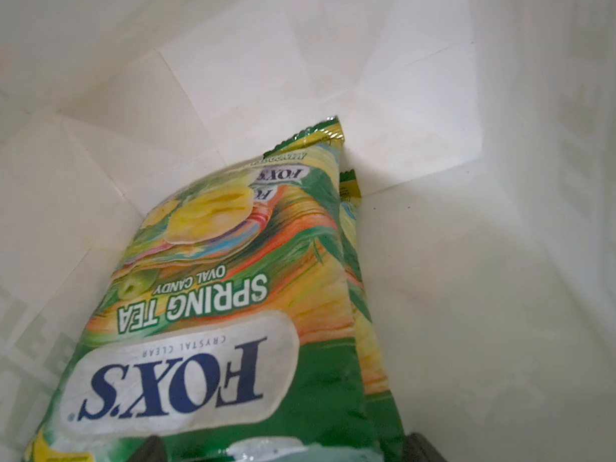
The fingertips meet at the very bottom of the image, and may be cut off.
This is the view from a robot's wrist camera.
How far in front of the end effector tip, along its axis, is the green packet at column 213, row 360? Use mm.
30 millimeters.
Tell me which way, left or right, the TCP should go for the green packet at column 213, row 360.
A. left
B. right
A.
